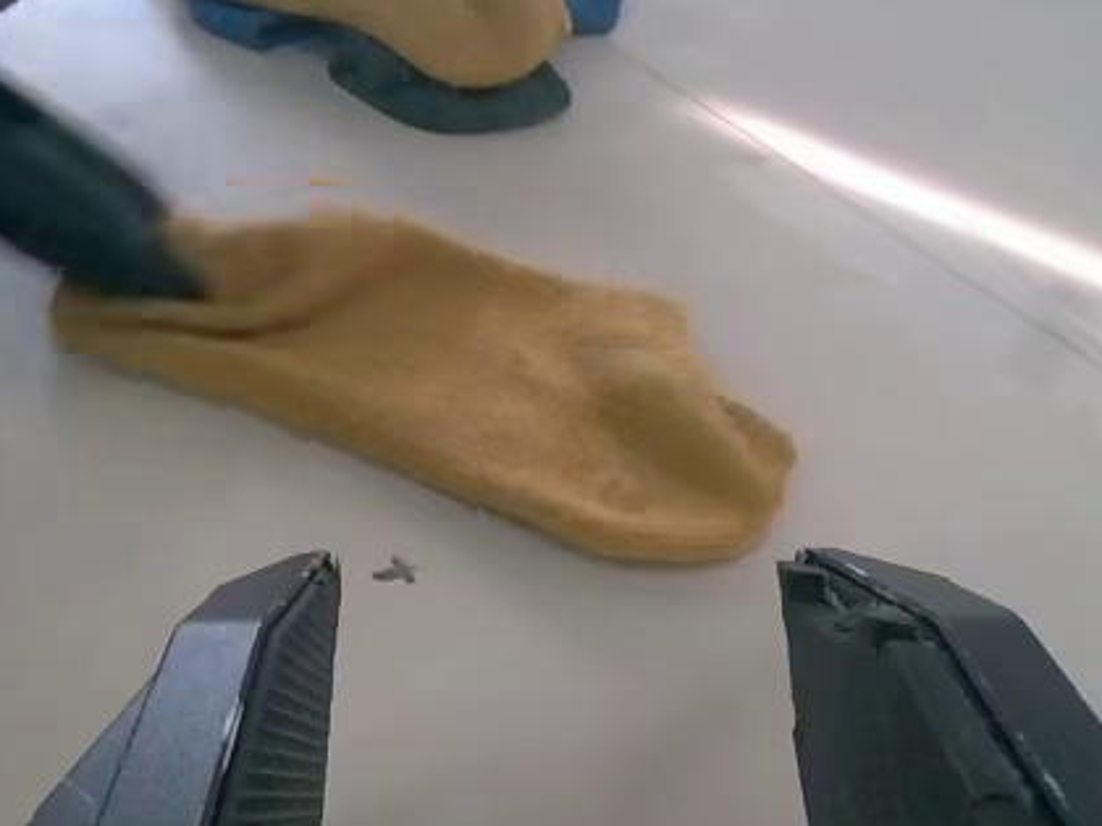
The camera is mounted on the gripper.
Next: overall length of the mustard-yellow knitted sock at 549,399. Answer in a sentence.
The real-world length of the mustard-yellow knitted sock at 549,399 comes to approximately 0.150 meters.

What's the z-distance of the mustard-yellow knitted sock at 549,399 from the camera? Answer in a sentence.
Along the camera's viewing axis, the mustard-yellow knitted sock at 549,399 is 0.241 meters out.

